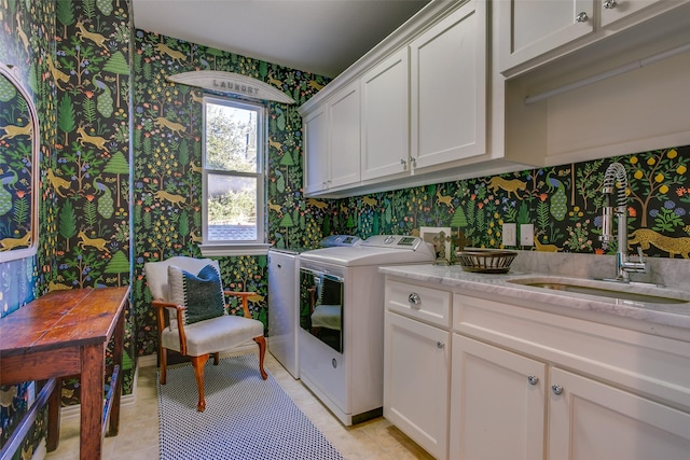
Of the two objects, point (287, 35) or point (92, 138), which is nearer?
point (92, 138)

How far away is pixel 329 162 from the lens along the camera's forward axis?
2.97 m

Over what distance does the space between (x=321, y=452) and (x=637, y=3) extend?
2.22 m

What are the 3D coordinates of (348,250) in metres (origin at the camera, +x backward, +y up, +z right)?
(-2.42, -0.15, 0.03)

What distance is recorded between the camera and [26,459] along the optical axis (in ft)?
4.94

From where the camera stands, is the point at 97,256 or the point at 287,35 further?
the point at 287,35

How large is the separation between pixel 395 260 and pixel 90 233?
1877 mm

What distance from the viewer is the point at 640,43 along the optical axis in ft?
4.23

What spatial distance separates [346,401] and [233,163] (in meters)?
2.33

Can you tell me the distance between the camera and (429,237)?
2381 mm

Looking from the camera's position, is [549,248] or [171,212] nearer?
[549,248]

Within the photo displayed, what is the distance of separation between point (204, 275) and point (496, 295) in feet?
6.79

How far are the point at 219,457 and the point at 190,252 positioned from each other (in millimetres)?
1752

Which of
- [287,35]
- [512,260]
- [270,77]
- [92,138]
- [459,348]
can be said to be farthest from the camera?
[270,77]

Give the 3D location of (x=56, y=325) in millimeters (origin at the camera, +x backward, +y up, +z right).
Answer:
(-1243, -350, -1052)

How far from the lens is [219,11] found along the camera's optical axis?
250 centimetres

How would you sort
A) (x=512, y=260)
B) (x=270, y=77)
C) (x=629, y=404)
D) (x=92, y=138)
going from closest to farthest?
(x=629, y=404) < (x=512, y=260) < (x=92, y=138) < (x=270, y=77)

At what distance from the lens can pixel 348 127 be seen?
2.68 meters

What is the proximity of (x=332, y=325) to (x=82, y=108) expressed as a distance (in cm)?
202

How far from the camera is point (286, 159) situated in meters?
3.41

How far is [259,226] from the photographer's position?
334 cm

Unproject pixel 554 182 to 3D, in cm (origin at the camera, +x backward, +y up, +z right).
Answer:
(-172, 24, 106)

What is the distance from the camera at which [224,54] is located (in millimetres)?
3111
